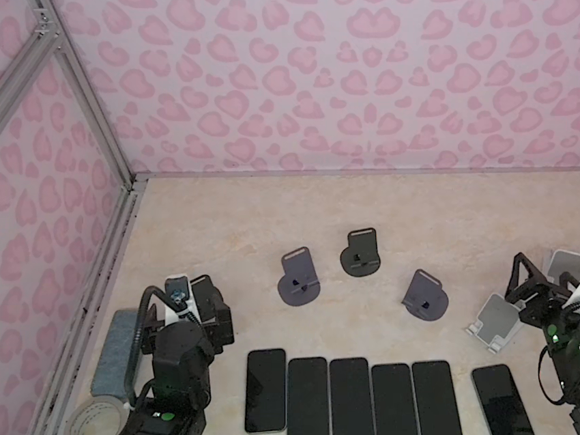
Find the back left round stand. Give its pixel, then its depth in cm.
(299, 285), 97.6 cm
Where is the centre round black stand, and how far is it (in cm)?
(360, 257), 102.3 cm
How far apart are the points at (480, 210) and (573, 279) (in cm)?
39.4
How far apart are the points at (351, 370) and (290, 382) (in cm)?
10.9
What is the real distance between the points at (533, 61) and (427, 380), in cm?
66.8
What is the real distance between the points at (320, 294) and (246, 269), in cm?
16.9
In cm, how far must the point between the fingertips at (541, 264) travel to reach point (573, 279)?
5.4
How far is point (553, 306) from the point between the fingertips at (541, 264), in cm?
10.6
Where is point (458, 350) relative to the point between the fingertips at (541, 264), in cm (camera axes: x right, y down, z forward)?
-9.6, 17.2, 14.5
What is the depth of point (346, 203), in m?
1.175
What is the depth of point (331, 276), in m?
1.044
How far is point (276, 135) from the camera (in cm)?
117.9
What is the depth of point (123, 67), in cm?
103.5
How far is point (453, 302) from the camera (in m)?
1.016
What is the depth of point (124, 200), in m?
1.229
